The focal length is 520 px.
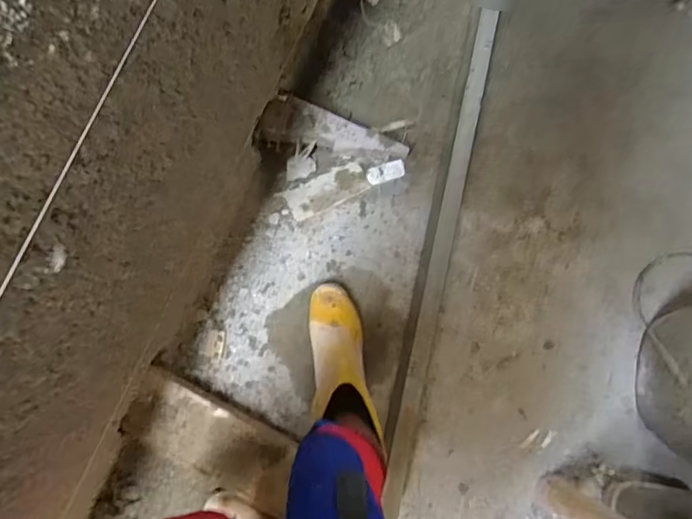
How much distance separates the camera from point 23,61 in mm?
307

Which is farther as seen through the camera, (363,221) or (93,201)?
(363,221)

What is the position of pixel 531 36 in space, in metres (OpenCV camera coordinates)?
(0.421, -0.508, 1.201)

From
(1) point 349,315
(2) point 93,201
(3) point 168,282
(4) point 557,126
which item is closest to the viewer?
(2) point 93,201

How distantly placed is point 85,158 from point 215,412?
689mm

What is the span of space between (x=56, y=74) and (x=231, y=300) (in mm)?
787

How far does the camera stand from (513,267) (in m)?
1.174

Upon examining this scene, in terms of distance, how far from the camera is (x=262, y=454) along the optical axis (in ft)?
3.279

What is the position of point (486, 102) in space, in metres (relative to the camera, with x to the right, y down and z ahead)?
(0.325, -0.365, 1.220)

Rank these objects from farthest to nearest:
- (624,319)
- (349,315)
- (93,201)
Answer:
(624,319) → (349,315) → (93,201)

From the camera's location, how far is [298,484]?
0.604 meters

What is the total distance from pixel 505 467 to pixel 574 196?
0.613 meters

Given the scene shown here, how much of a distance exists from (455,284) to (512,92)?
46.5cm

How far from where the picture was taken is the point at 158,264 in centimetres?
73.1

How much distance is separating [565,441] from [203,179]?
3.019ft

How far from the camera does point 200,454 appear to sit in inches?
38.97

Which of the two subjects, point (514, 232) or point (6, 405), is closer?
point (6, 405)

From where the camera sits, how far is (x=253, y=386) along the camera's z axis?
1086mm

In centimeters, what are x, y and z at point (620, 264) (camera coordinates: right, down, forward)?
(61.3, 1.1, 119.4)

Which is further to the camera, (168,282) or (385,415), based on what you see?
(385,415)

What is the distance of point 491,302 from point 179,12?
89.9cm

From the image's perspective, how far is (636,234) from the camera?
1.227 m

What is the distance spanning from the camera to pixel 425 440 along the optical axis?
1117mm
